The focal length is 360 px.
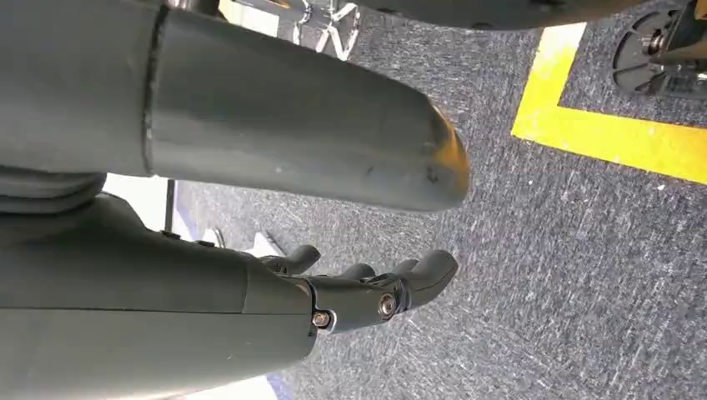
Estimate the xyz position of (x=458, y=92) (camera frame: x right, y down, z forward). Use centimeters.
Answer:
(22.3, -23.4, 76.7)

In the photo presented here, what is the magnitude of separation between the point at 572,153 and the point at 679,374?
1.109ft

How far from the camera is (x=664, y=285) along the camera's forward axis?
49.2cm

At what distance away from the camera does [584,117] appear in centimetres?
57.1

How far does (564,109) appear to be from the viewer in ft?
1.956

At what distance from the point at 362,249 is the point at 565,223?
562 mm

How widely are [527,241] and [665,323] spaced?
21.9 cm

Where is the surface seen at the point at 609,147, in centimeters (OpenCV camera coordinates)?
(38.9, -8.5, 54.4)

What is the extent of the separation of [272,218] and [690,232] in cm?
132.3

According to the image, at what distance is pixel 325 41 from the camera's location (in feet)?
3.556

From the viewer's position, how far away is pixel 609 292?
0.545 m

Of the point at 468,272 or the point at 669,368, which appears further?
the point at 468,272

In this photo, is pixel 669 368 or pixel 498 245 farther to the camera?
pixel 498 245

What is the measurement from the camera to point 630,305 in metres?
0.523

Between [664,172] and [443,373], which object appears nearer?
[664,172]

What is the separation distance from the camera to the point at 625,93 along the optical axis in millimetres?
528

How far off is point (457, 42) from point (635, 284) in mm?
559

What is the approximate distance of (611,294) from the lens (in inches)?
21.36

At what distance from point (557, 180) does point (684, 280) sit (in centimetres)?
21.6

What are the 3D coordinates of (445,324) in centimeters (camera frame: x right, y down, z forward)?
(20.4, 27.3, 80.3)

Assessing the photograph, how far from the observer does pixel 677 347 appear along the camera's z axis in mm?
482
